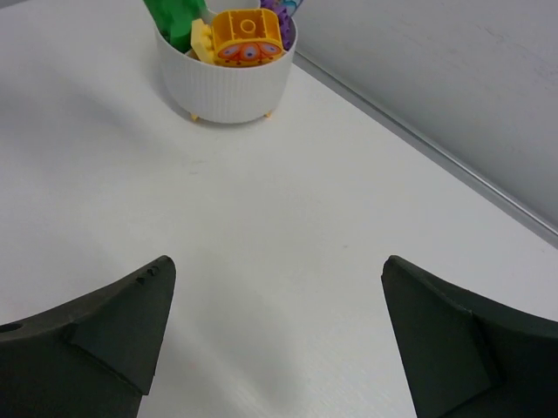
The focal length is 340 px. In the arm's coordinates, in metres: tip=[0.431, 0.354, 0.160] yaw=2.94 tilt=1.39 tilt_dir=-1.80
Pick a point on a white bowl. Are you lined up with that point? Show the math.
White bowl: pixel (221, 95)
Going straight down, the gripper lands at: (246, 341)
Gap right in the image ~ -0.042 m
Gap up in the image ~ 0.226 m
Image right, in the arm's axes = (cos(yaw), sin(yaw)) = (cos(2.94), sin(2.94)) = (-0.980, 0.200)
Image up, in the arm's axes = (-sin(yaw), cos(yaw)) = (-0.200, -0.980)
Move = gap right * image right + gap up * image up = -0.042 * (-0.980, 0.200) + 0.226 * (-0.200, -0.980) = (-0.004, -0.230) m
Target = tip + move = (0.431, 0.354) + (-0.004, -0.230) = (0.427, 0.124) m
Distance to move = sqrt((-0.004)**2 + (-0.230)**2) = 0.230 m
Lined up (within 0.02 m)? 0.230 >= 0.02, so no
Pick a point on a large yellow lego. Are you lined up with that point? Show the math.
Large yellow lego: pixel (247, 35)
Going straight down, the gripper lands at: (246, 341)
Gap right in the image ~ -0.022 m
Gap up in the image ~ 0.232 m
Image right, in the arm's axes = (cos(yaw), sin(yaw)) = (cos(2.94), sin(2.94)) = (-0.980, 0.200)
Image up, in the arm's axes = (-sin(yaw), cos(yaw)) = (-0.200, -0.980)
Move = gap right * image right + gap up * image up = -0.022 * (-0.980, 0.200) + 0.232 * (-0.200, -0.980) = (-0.025, -0.232) m
Target = tip + move = (0.431, 0.354) + (-0.025, -0.232) = (0.406, 0.122) m
Distance to move = sqrt((-0.025)**2 + (-0.232)**2) = 0.233 m
Lined up (within 0.02 m)? 0.233 >= 0.02, so no
